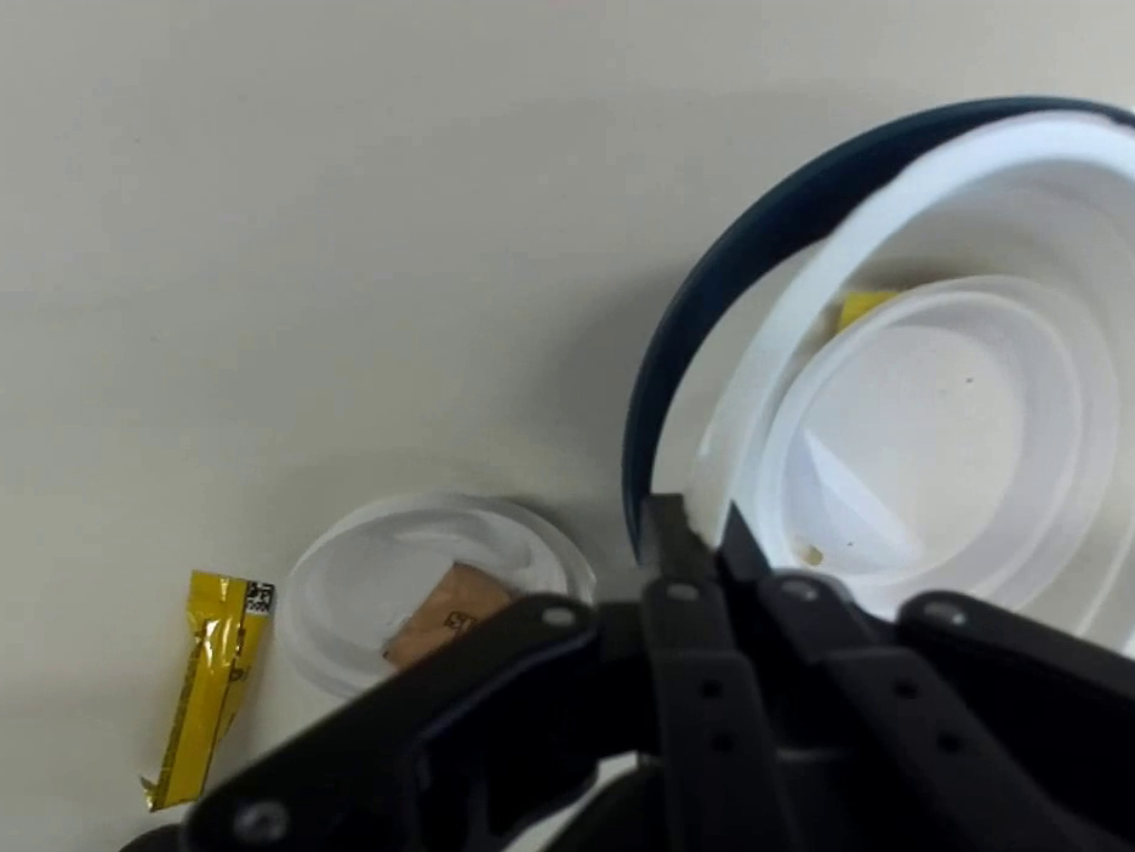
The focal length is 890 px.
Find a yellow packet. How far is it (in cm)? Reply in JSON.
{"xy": [229, 602], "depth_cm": 32.5}
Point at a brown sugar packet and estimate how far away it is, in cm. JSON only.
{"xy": [466, 598], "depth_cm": 30.8}
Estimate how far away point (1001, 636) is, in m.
0.114
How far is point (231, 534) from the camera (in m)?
0.318
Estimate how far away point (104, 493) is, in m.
0.312
